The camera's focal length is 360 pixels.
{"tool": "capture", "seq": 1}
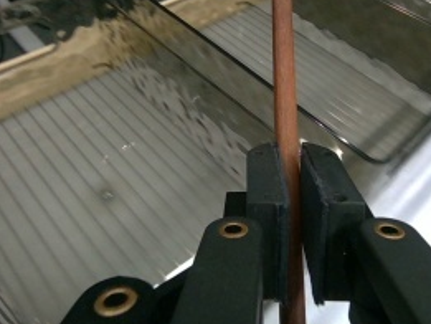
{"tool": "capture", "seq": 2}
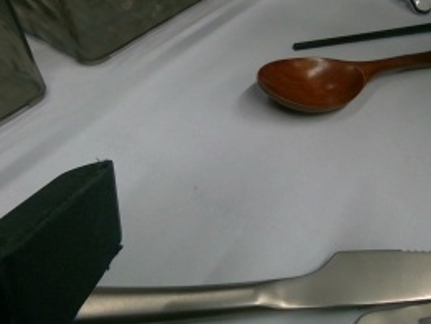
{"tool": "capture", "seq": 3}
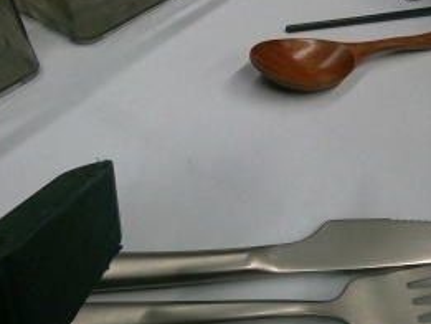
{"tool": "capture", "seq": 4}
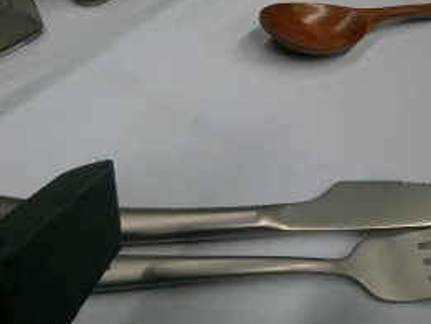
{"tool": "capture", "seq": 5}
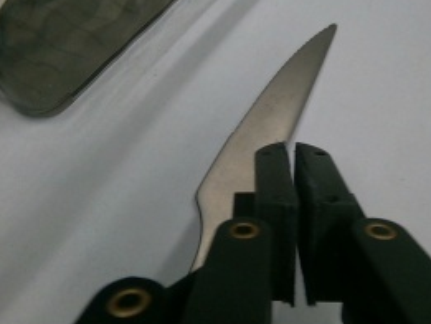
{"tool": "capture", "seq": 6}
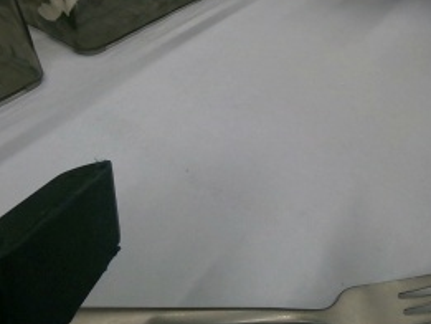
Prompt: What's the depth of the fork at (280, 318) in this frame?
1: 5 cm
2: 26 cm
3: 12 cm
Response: 3

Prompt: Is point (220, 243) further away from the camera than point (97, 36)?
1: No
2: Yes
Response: 1

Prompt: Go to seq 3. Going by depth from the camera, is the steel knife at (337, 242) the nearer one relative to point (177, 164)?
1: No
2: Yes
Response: 2

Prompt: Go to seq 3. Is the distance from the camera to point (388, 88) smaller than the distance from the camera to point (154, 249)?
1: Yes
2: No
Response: 2

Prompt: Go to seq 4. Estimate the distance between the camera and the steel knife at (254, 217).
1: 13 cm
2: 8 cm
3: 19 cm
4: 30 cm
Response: 1

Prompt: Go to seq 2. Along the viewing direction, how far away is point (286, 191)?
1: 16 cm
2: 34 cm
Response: 1

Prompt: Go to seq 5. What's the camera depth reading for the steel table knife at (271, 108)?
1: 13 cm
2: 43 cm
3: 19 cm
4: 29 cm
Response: 1

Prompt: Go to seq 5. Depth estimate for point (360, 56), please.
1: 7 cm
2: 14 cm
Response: 2

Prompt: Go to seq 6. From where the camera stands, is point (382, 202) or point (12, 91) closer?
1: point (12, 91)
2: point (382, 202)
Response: 2

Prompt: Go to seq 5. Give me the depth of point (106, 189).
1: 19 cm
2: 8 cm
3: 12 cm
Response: 3

